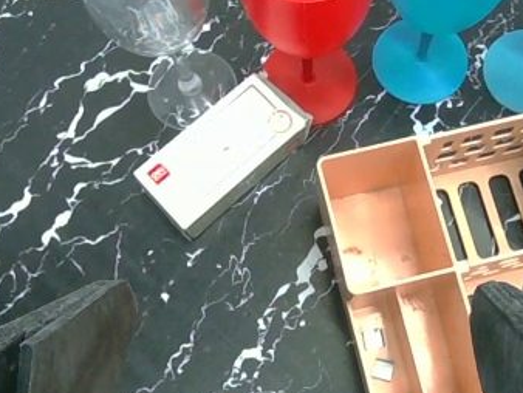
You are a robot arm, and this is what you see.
Input: Considering only the image, should the small white box at x=243, y=136 be slid left or right to align with the gripper?
[a] right
[b] left
Output: a
Input: Would the gripper's fingertips pass the small white box at x=243, y=136 on a forward move of 50 centimeters?
[a] No
[b] Yes
Output: b
